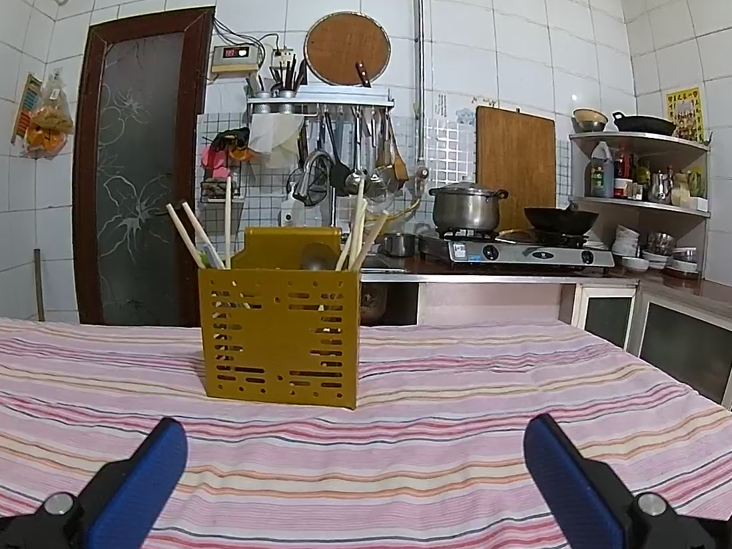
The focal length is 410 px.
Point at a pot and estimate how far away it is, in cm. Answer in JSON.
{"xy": [460, 204], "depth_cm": 136.2}
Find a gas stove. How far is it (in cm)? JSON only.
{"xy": [512, 249], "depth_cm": 129.7}
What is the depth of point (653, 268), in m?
1.60
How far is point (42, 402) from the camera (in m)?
0.32
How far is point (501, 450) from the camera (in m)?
0.29
